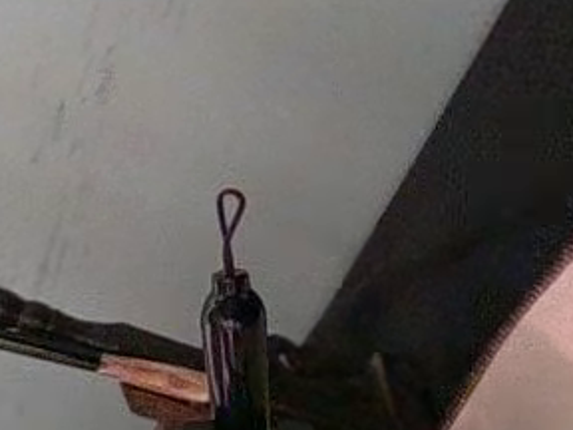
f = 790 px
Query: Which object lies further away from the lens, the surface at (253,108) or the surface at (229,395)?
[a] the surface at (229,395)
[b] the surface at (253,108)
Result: b
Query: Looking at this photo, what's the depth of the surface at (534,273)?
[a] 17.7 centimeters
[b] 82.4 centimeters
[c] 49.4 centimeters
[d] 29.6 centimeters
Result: d
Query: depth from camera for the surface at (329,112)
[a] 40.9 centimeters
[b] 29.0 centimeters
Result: a
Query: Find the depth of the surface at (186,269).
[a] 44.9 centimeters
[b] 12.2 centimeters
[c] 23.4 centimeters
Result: a
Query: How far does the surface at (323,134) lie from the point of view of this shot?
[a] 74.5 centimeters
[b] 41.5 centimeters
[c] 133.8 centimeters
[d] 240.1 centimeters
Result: b
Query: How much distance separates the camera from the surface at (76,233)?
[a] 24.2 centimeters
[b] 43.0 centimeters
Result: b
